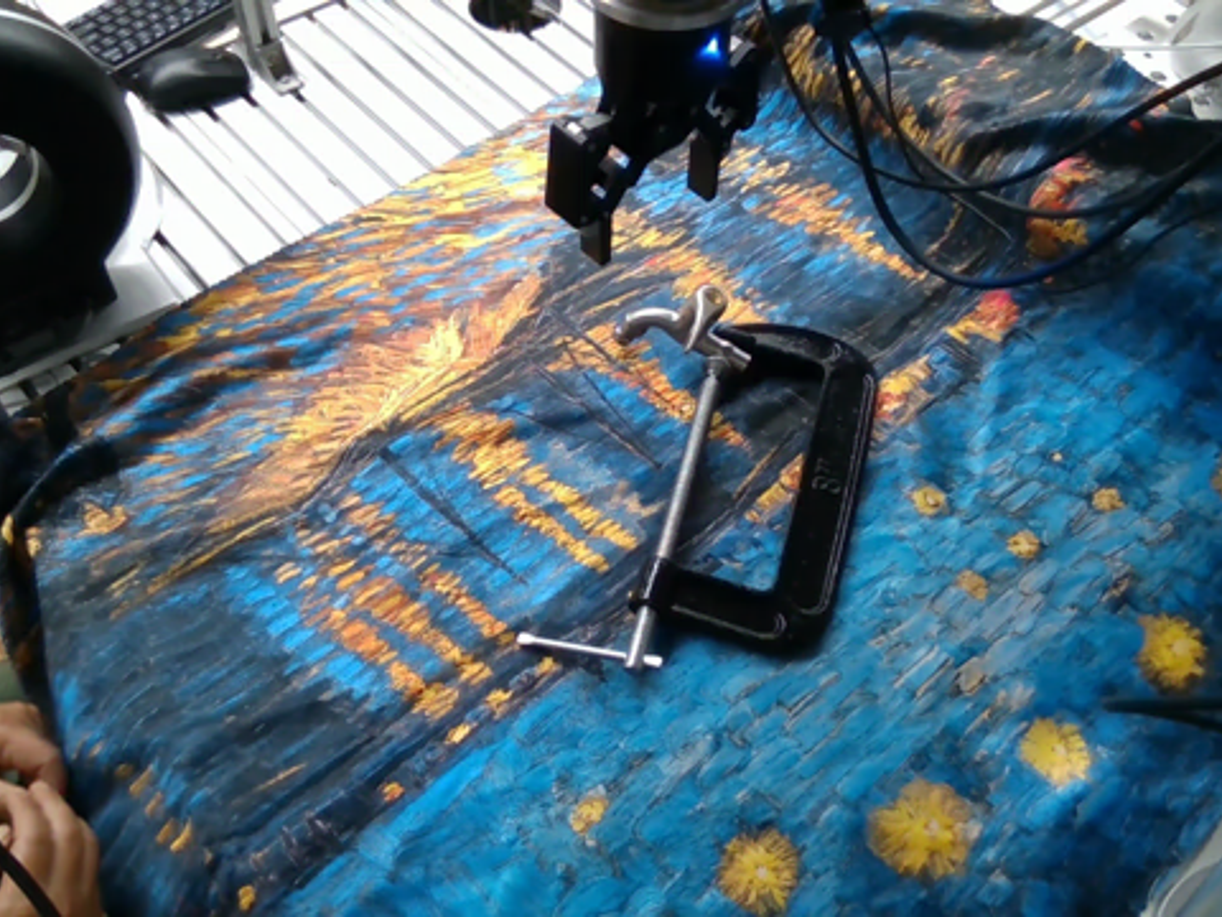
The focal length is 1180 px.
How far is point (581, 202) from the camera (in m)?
0.671
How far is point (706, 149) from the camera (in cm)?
74.0
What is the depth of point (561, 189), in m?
0.683
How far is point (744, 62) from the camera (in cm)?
69.3
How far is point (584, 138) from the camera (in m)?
0.639
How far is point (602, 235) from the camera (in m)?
0.708
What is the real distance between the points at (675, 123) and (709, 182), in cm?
7.4
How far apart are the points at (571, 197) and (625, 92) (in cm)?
6.5
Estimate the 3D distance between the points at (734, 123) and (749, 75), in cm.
3.7
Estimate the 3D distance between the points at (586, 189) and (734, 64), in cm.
12.4
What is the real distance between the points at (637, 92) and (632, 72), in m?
0.012
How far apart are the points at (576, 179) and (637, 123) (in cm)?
4.8
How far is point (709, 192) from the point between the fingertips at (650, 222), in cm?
4.4
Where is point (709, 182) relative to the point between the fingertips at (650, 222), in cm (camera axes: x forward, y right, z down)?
0.3, 3.8, -2.7
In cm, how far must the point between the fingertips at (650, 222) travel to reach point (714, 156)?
5.7
